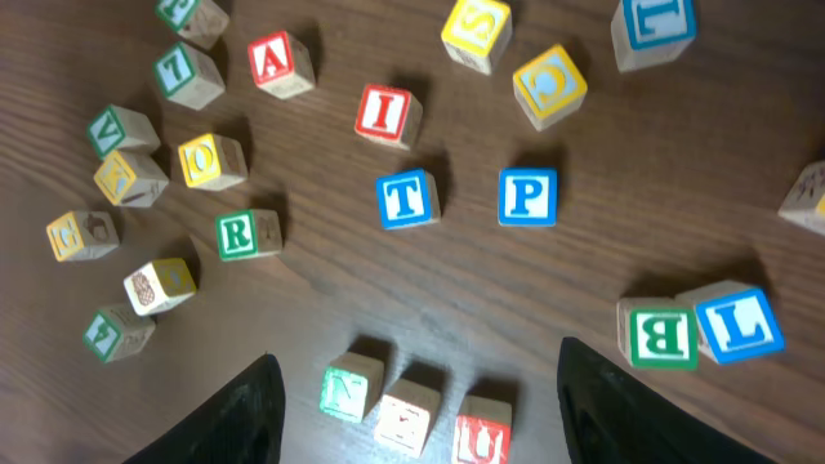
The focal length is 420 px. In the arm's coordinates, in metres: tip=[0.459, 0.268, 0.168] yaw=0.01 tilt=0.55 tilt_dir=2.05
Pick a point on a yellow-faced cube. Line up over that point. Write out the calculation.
Yellow-faced cube: at (213, 163)
Where the gripper would land: (482, 300)
Offset right in the image ≈ -0.174 m
Offset up in the image ≈ 0.088 m
Image right, in the arm's axes = (cos(yaw), sin(yaw)) = (cos(0.01), sin(0.01)) = (1.000, 0.010)
Image up, in the arm's axes = (-sin(yaw), cos(yaw)) = (-0.010, 1.000)
Move = offset right × image right + offset up × image up = -0.174 × (1.000, 0.010) + 0.088 × (-0.010, 1.000) = (-0.175, 0.086) m
Goal = tip + move = (0.459, 0.268) + (-0.175, 0.086) = (0.284, 0.354) m
Length of the move = √((-0.175)² + 0.086²) = 0.195 m
Already lined up (within 0.02 m)? 0.195 ≥ 0.02, so no
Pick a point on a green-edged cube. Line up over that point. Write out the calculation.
Green-edged cube: at (248, 227)
Where the gripper would land: (482, 300)
Offset right in the image ≈ -0.148 m
Offset up in the image ≈ 0.044 m
Image right, in the arm's axes = (cos(yaw), sin(yaw)) = (cos(0.01), sin(0.01)) = (1.000, 0.010)
Image up, in the arm's axes = (-sin(yaw), cos(yaw)) = (-0.010, 1.000)
Move = offset right × image right + offset up × image up = -0.148 × (1.000, 0.010) + 0.044 × (-0.010, 1.000) = (-0.148, 0.043) m
Goal = tip + move = (0.459, 0.268) + (-0.148, 0.043) = (0.311, 0.311) m
Length of the move = √((-0.148)² + 0.043²) = 0.154 m
Already lined up (within 0.02 m)? 0.154 ≥ 0.02, so no
